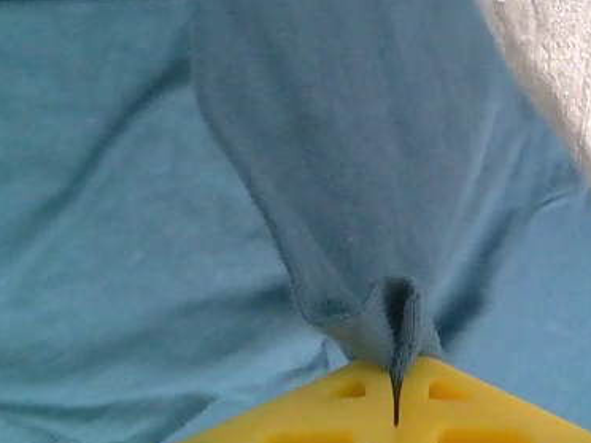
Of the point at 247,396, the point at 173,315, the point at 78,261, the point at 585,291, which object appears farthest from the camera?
the point at 585,291

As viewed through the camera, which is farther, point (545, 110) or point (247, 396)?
point (247, 396)

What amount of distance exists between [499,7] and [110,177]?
14.5 cm

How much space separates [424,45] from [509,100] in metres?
0.046

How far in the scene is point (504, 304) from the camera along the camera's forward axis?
11.04 inches

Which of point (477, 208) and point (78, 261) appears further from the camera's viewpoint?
point (477, 208)

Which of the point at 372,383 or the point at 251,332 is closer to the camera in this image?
the point at 372,383

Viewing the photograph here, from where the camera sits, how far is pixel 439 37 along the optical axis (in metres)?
0.207

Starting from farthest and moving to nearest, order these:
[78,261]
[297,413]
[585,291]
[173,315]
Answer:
1. [585,291]
2. [173,315]
3. [78,261]
4. [297,413]

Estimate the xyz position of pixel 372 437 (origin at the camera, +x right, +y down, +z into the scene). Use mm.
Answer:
(9, 24, 70)

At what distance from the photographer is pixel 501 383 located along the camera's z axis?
1.015 ft

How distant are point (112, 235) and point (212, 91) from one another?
0.060m

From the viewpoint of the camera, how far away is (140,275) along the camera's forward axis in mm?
230

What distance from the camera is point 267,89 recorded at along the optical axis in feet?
0.672

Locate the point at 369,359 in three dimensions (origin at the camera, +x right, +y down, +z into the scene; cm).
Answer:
(1.1, 2.0, 9.0)

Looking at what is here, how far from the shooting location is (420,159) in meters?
0.228

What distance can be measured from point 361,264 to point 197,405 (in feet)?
0.296

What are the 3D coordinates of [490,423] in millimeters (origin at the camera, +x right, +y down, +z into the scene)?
(22, 23, 71)

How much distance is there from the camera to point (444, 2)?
20.2 centimetres

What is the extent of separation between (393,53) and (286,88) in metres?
0.038

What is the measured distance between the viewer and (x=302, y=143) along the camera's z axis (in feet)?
0.711

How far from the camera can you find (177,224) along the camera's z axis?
0.224m

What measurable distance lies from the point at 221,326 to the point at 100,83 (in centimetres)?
10.4
